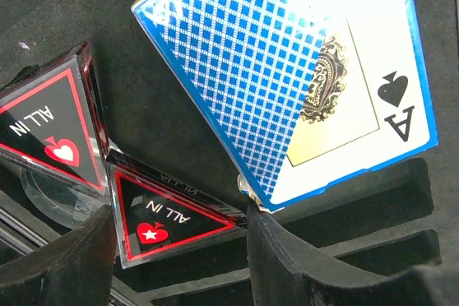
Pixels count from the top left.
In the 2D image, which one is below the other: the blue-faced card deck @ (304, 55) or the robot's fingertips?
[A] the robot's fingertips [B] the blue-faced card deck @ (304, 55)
A

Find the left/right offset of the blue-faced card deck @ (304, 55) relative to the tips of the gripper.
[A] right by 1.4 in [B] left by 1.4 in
A

